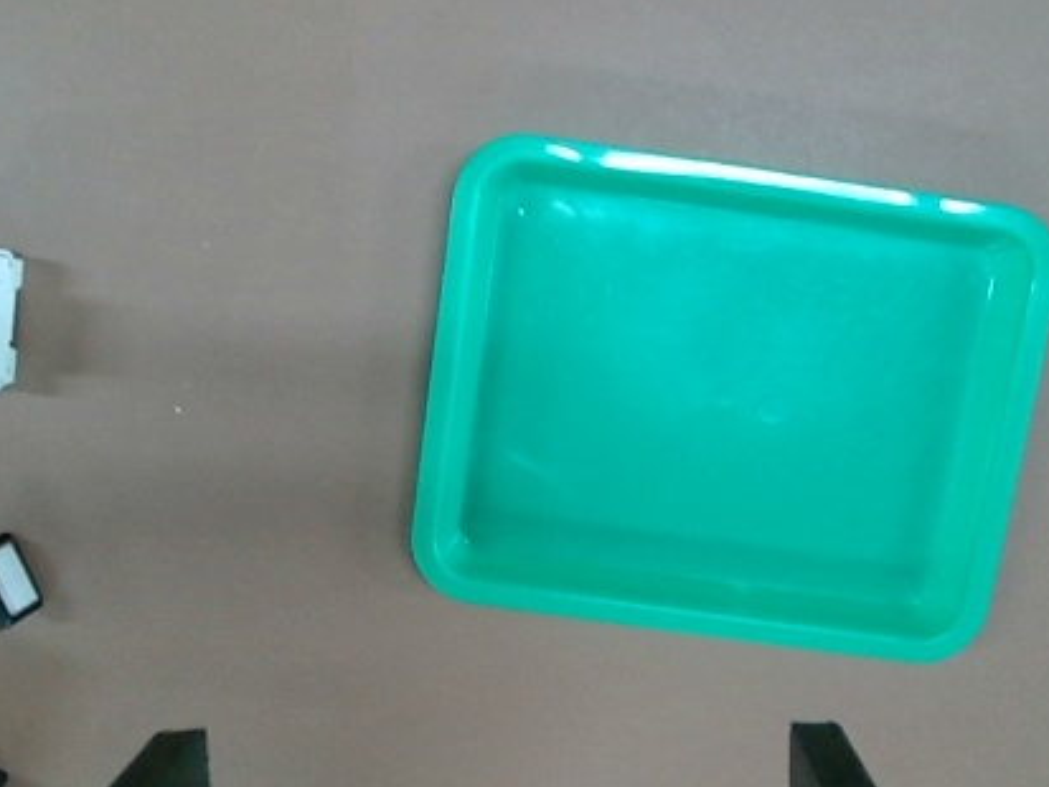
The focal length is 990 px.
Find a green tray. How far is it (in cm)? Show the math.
Position in the image: (730, 392)
Edge pixels: (435, 358), (1023, 444)
Size in pixels = sqrt((1023 - 435)**2 + (444 - 358)**2) = 594 px
True size ~ 33.0 cm
Depth = focal length * true size / size in pixels = 990 * 33.0 / 594 = 55.0 cm
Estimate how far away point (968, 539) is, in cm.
56.0
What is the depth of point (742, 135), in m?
0.55
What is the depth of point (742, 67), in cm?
53.9
